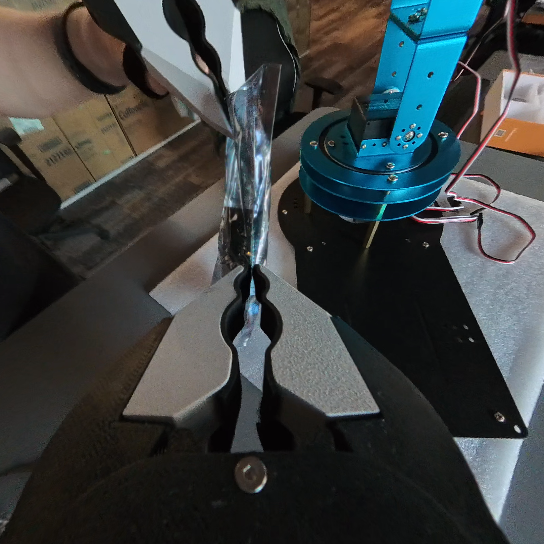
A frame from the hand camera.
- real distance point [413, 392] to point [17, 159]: 238cm
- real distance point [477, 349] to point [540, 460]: 7cm
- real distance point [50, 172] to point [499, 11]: 309cm
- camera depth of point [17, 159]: 163cm
